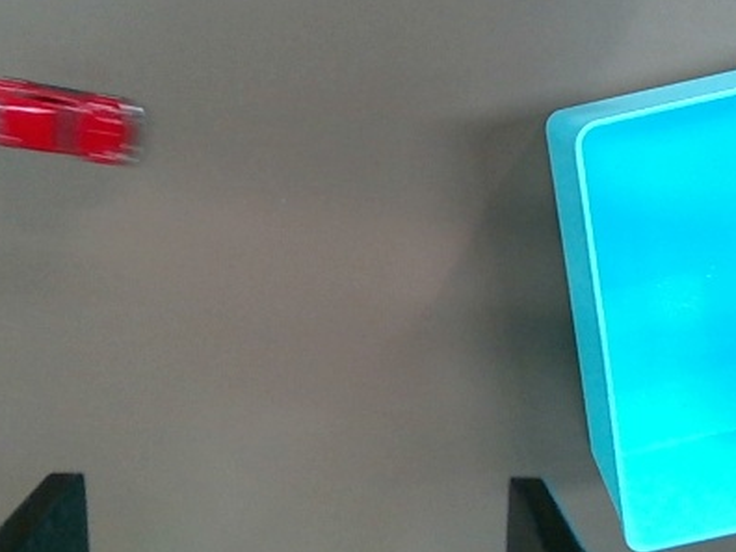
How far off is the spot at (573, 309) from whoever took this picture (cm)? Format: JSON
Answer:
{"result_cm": 57}
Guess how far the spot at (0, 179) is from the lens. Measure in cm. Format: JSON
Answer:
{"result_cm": 52}
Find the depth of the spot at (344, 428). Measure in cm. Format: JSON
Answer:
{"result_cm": 60}
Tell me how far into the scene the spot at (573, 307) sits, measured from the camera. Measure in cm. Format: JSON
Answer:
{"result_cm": 57}
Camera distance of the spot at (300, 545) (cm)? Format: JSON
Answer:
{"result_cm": 65}
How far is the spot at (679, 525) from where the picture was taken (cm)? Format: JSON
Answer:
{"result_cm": 54}
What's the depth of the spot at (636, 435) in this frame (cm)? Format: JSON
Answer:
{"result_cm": 62}
